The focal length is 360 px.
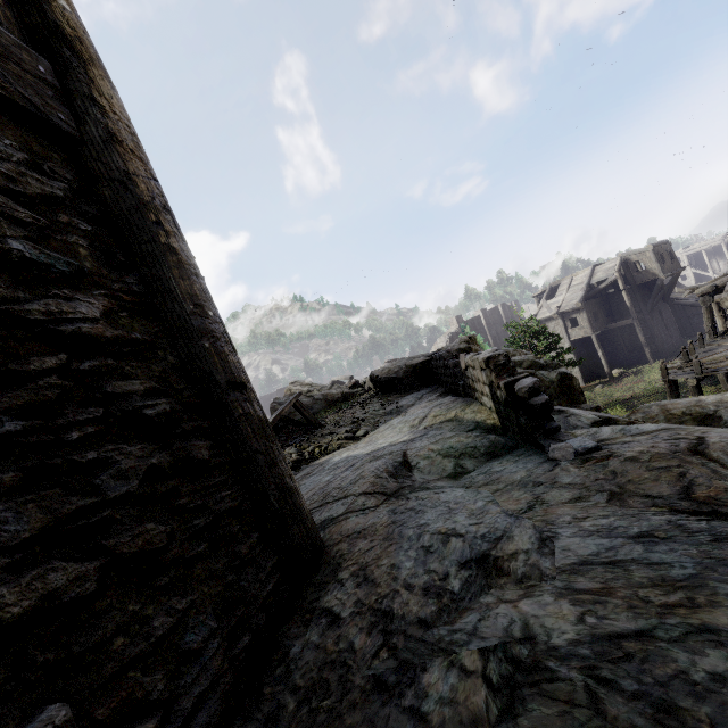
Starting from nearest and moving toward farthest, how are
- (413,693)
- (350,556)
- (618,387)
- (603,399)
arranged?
(413,693)
(350,556)
(603,399)
(618,387)

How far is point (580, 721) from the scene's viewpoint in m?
0.86

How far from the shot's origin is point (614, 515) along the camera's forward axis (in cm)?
159

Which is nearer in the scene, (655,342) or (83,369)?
(83,369)

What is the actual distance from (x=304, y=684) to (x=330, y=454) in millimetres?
4252

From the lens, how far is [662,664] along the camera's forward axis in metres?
0.91

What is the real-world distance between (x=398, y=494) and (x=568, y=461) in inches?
44.4

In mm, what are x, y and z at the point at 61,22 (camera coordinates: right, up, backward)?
(-1612, 1825, -1943)

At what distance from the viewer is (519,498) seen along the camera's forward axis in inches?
81.2

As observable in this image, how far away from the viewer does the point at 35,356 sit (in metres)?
1.21

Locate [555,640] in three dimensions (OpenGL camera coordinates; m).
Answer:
(0.57, -0.83, -1.09)

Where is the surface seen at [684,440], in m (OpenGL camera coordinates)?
(1.72, -0.41, -1.96)

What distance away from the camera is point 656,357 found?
110 ft

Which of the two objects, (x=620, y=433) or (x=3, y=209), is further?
(x=620, y=433)

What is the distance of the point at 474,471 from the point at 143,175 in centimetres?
288

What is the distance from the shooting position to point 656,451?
1.92 metres

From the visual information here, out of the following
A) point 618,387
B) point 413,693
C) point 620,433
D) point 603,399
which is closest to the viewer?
point 413,693

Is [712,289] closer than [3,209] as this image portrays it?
No

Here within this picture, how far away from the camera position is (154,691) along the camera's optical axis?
3.59 feet

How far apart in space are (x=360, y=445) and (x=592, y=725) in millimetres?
4502

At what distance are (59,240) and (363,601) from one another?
199 cm

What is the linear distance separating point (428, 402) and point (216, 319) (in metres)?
5.20

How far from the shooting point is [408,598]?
4.96ft
